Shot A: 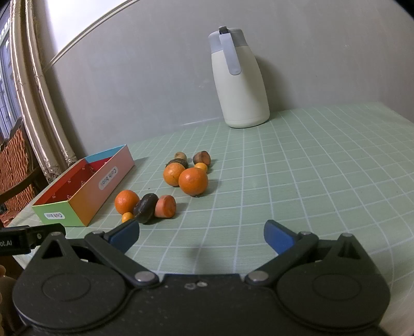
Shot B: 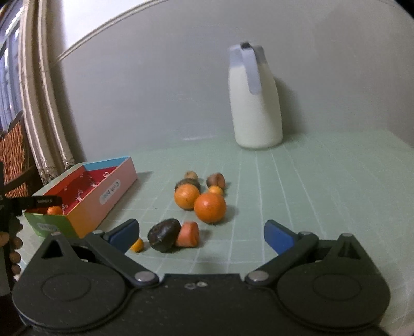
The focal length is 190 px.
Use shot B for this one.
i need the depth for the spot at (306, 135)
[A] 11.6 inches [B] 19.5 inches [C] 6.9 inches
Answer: [B]
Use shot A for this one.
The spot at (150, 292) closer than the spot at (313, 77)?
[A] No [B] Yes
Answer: [B]
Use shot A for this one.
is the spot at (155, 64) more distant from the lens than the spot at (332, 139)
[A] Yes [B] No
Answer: [A]
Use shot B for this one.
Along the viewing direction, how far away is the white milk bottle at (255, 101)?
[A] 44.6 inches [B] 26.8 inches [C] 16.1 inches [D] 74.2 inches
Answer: [C]
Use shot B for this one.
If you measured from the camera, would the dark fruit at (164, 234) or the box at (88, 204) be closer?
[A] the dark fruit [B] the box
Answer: [A]
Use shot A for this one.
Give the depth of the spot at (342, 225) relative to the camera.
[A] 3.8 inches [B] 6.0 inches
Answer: [B]
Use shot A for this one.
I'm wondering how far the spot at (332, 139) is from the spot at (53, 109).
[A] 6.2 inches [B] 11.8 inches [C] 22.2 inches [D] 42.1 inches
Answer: [D]
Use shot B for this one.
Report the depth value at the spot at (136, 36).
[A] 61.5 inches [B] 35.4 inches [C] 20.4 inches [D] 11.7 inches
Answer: [C]
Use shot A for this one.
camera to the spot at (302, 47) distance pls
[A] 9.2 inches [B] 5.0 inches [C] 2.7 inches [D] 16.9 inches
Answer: [D]
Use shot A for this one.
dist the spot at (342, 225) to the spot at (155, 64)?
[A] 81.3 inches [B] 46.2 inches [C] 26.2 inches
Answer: [C]
